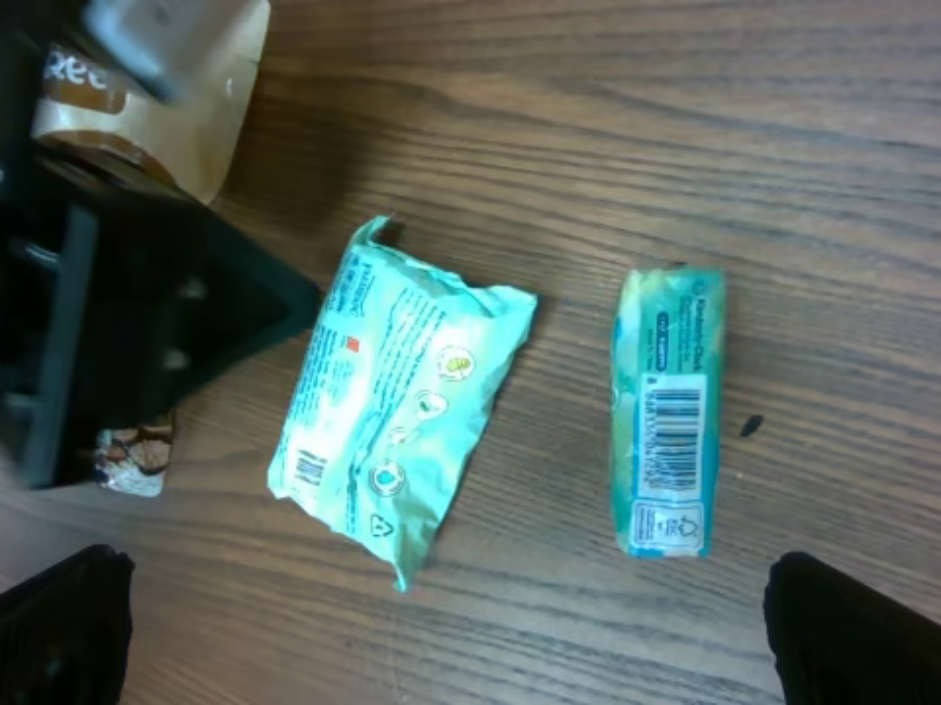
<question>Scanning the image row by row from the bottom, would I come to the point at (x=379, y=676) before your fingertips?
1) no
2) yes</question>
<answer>2)</answer>
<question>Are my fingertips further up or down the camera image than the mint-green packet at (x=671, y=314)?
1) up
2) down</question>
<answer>2)</answer>
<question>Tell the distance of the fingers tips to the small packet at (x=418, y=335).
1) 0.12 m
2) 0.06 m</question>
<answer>1)</answer>
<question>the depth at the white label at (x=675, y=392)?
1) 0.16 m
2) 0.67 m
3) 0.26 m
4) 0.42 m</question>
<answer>1)</answer>
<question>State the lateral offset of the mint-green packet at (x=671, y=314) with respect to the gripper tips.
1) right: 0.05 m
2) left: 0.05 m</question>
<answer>1)</answer>
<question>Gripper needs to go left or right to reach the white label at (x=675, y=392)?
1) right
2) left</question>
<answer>1)</answer>
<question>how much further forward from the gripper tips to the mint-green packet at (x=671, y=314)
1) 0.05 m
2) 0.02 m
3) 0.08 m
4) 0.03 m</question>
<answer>3)</answer>
